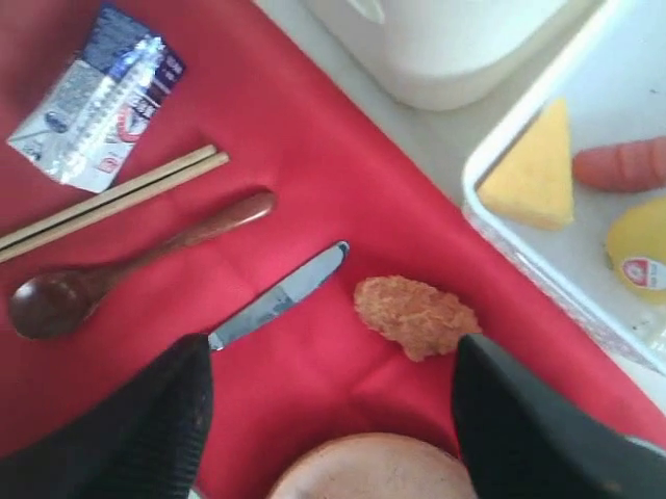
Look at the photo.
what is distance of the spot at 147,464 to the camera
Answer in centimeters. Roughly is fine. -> 8
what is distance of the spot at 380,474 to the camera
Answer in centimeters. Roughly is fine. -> 29
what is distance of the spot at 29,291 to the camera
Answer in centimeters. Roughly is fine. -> 31
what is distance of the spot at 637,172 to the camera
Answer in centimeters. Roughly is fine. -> 28
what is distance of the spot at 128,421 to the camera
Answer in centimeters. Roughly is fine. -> 8
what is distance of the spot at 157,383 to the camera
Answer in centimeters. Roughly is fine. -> 9
